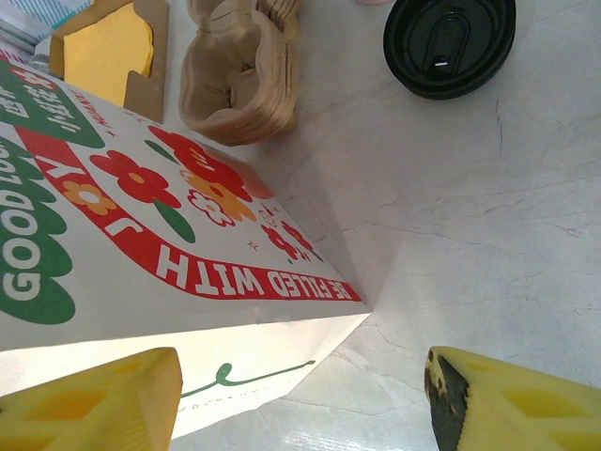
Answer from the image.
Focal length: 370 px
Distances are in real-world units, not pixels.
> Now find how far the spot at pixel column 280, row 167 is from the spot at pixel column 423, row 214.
15.2 centimeters
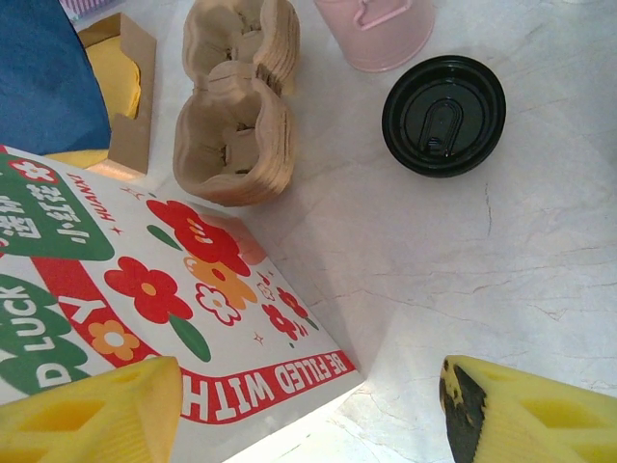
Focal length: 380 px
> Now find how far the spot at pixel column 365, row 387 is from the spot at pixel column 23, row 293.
26.3 centimeters
